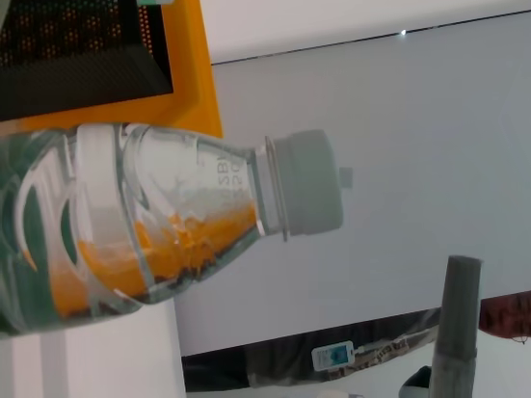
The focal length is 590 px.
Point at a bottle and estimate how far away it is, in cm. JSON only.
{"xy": [120, 215], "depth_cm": 15.1}
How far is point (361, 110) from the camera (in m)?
0.874
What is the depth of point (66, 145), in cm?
15.9
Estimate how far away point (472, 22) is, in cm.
90.0
